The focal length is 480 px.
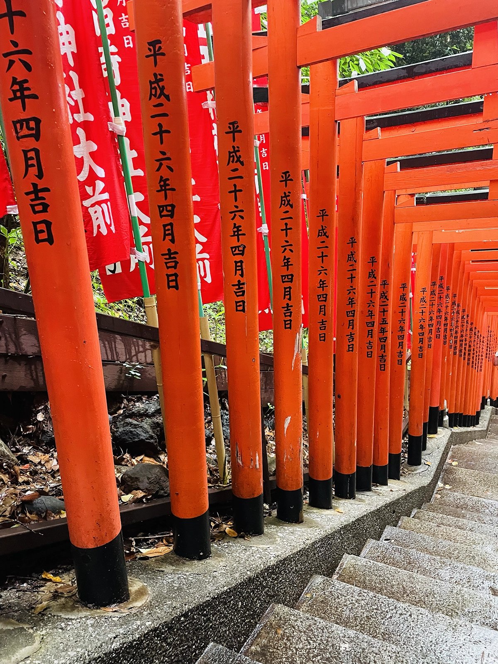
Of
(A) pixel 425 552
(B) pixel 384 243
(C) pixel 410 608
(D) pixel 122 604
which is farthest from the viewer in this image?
(B) pixel 384 243

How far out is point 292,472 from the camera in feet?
11.8

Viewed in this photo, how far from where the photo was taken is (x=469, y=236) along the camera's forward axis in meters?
8.54

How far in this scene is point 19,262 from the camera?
6.35 metres

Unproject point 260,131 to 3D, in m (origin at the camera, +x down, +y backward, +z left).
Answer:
(-2.07, -4.95, -0.12)

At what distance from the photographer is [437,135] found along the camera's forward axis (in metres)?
4.95

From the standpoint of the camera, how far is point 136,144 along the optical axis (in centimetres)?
338

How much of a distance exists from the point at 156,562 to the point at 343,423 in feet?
7.81

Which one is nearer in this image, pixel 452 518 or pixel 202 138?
pixel 202 138

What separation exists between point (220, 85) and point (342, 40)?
109cm

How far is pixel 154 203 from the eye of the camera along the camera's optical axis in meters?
2.53

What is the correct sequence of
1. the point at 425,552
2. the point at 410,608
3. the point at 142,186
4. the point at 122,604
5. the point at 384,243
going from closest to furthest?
1. the point at 122,604
2. the point at 410,608
3. the point at 142,186
4. the point at 425,552
5. the point at 384,243

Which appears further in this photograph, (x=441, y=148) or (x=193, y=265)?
(x=441, y=148)

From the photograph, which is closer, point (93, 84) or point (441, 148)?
point (93, 84)

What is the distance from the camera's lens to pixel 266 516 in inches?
145

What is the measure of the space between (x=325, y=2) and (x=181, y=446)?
10.8 ft

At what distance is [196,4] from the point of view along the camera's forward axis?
10.2 feet

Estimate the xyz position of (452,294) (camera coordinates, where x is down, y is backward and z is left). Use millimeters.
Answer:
(-838, -10828, -4594)

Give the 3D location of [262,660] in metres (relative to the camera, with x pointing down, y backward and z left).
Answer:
(1.57, -2.29, -0.06)

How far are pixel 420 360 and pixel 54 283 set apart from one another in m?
6.98

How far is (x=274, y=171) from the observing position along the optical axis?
11.2ft

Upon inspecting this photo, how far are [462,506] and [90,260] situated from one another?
5775mm

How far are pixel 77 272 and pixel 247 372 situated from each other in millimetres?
1373
